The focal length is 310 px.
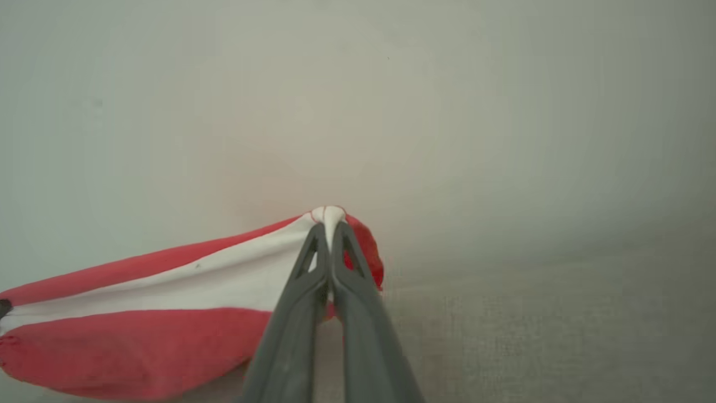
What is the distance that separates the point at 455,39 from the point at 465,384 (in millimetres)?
279

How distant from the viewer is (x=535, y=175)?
1.133ft

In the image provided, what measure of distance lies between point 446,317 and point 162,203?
1.359ft

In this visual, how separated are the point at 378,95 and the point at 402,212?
0.482 ft

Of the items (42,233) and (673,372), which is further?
(42,233)

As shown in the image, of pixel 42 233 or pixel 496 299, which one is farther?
pixel 42 233

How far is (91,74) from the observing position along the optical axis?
34.3 centimetres

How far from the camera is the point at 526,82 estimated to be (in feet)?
0.977

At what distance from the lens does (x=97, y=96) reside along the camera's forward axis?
1.172ft

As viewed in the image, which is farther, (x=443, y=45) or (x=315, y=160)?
(x=315, y=160)

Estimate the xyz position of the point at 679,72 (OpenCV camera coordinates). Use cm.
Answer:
(29.1, -11.7, 27.7)

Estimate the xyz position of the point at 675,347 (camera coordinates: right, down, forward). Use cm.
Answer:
(17.4, 8.0, 16.9)

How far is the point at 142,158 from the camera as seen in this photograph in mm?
397

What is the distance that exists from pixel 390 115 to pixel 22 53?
0.462 m

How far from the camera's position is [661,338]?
0.575ft

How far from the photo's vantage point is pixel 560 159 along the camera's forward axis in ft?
1.090

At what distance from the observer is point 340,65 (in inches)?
12.17
